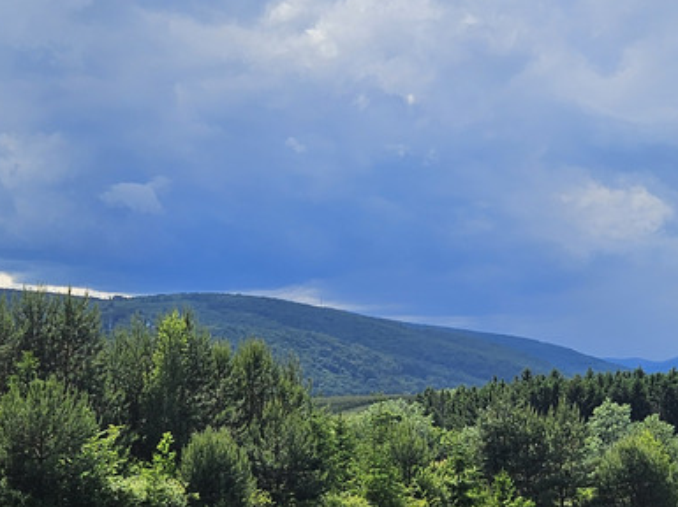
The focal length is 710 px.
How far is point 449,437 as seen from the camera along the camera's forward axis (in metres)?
70.3

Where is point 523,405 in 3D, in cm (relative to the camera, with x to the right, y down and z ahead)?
(1694, 1396, 6183)

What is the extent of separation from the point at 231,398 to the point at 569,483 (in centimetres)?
3091

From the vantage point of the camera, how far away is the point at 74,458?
38.2 m

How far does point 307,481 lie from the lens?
47.8 metres

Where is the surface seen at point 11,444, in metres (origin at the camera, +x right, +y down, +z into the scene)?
(-15.60, 9.81, 38.08)

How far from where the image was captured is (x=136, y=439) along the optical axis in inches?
2237

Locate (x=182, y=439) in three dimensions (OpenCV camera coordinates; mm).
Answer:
(-11810, 15002, 58016)

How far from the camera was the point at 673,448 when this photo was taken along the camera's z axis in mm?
68214

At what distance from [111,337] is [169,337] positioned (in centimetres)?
1201

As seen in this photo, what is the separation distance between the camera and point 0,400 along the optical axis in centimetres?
4227

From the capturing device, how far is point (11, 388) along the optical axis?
40504 millimetres

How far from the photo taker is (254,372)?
221 ft

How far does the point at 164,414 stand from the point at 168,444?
8.52 metres

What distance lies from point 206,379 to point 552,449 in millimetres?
30765

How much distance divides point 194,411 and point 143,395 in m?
4.02

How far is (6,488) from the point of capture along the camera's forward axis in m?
37.5
